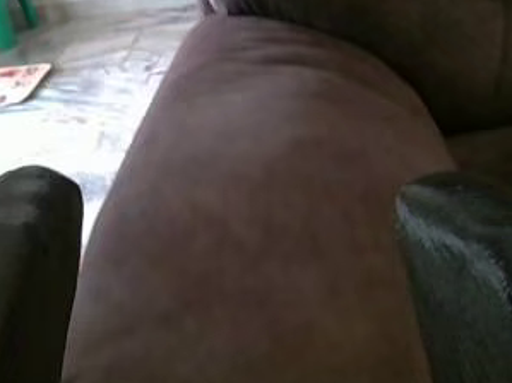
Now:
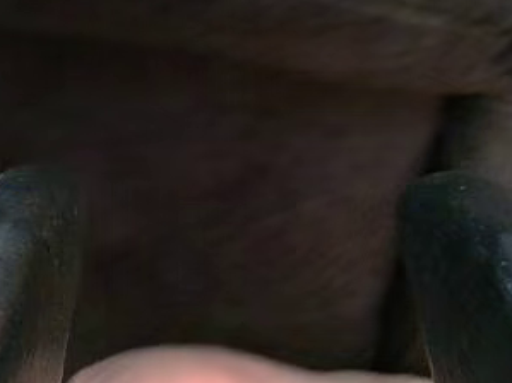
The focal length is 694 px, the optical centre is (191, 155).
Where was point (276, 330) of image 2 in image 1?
out of view
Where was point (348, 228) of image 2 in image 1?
out of view
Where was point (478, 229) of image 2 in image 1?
on the gripper
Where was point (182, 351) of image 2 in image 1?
out of view
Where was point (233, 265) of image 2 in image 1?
out of view
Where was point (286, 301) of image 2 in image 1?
out of view
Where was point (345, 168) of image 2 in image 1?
out of view
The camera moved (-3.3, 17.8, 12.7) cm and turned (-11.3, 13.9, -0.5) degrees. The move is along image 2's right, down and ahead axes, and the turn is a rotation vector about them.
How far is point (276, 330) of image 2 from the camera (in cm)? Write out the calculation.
In image 1: out of view, so can't triangulate
Depth ~ 35.4 cm
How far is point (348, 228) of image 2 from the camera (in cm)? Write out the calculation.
In image 1: out of view, so can't triangulate
Depth ~ 31.0 cm
